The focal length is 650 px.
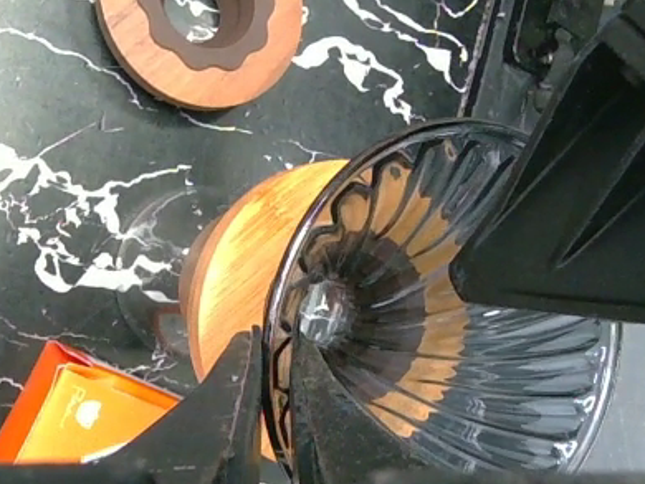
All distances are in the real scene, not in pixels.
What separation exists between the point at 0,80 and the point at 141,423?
0.17 m

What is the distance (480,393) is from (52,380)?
163 mm

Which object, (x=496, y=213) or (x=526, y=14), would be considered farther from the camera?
(x=526, y=14)

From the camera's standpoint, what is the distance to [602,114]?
0.15 metres

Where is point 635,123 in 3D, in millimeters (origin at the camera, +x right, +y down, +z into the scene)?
(66, -25, 141)

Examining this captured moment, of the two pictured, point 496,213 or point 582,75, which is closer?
point 582,75

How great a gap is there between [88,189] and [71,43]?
6.8 centimetres

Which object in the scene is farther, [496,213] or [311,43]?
[311,43]

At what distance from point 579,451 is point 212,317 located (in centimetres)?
11.3

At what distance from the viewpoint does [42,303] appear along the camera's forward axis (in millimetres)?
295

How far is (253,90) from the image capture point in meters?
0.32

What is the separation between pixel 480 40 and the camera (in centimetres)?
42.1

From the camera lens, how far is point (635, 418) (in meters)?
0.52

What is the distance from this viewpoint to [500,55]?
43.0 centimetres

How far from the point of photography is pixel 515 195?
0.17m

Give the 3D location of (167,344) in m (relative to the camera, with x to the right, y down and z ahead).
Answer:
(-0.079, 0.052, 0.326)

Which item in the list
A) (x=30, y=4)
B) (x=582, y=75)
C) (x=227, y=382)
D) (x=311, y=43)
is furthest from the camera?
(x=311, y=43)

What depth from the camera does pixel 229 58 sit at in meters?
0.31

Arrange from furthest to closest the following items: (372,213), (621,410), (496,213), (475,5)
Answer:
1. (621,410)
2. (475,5)
3. (372,213)
4. (496,213)

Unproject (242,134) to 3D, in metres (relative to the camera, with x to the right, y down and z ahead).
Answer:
(-0.042, -0.056, 0.343)

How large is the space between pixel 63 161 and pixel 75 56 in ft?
0.16

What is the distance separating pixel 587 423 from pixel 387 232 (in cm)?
8.2

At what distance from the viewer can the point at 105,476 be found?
3.4 centimetres
